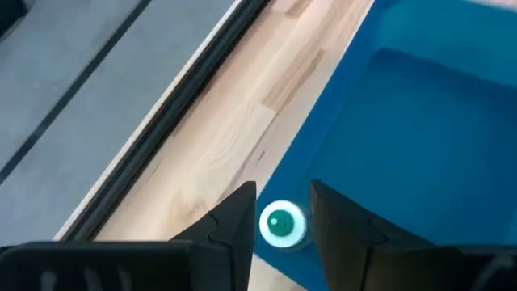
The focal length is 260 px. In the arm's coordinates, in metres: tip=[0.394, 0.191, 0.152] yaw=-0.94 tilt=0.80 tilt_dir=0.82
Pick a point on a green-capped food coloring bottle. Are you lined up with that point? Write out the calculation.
Green-capped food coloring bottle: at (282, 224)
Spot straight below the gripper: (294, 214)
Offset right in the picture ≈ -0.007 m
Offset up in the picture ≈ -0.006 m
Picture right, in the arm's axes = (cos(yaw), sin(yaw)) = (cos(-0.94), sin(-0.94)) = (0.590, -0.808)
Picture up, in the arm's axes = (-sin(yaw), cos(yaw)) = (0.808, 0.590)
Move = offset right × picture right + offset up × picture up = -0.007 × (0.590, -0.808) + (-0.006) × (0.808, 0.590) = (-0.009, 0.002) m
Target = tip + move = (0.394, 0.191) + (-0.009, 0.002) = (0.385, 0.193) m
Distance to move = √((-0.009)² + 0.002²) = 0.009 m
Lined up (within 0.02 m)? 0.009 < 0.02, so yes
